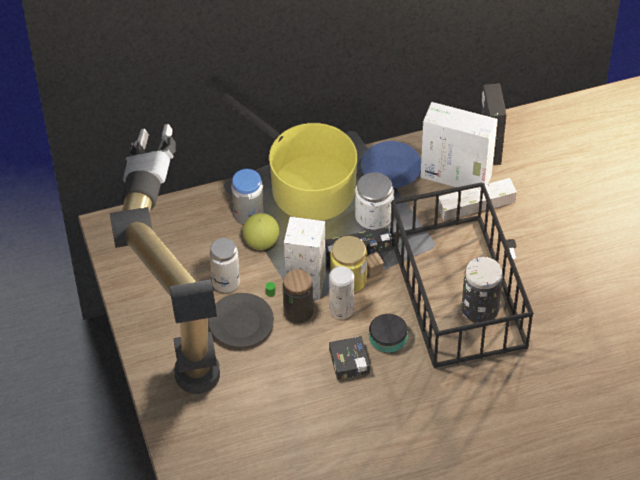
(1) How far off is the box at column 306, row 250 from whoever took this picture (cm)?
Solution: approximately 411 centimetres
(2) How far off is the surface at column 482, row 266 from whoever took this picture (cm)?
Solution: approximately 412 centimetres
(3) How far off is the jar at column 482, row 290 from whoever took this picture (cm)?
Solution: approximately 411 centimetres
